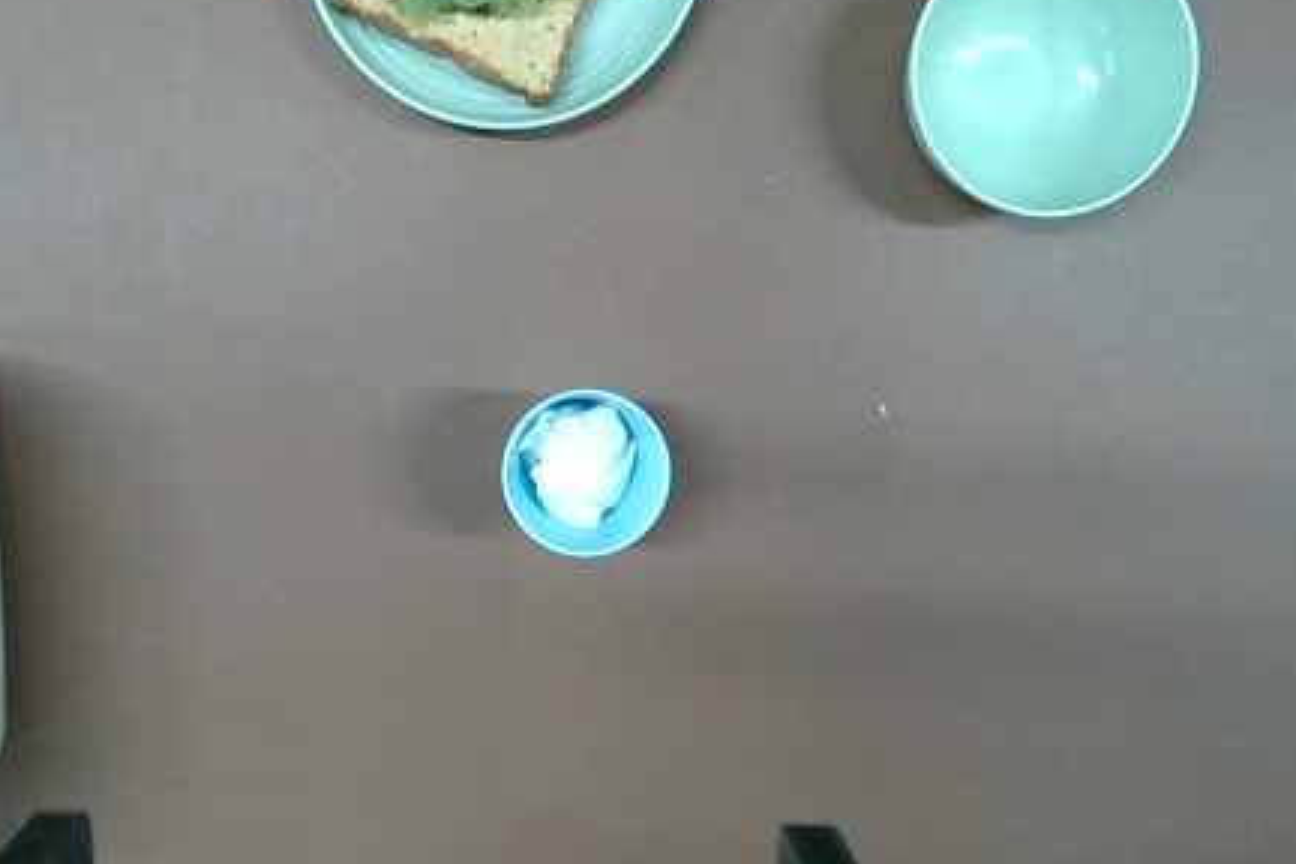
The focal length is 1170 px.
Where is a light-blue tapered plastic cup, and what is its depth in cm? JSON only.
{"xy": [1057, 46], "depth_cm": 57.3}
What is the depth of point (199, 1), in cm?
58.6
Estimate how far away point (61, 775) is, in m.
0.634
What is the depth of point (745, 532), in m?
0.616
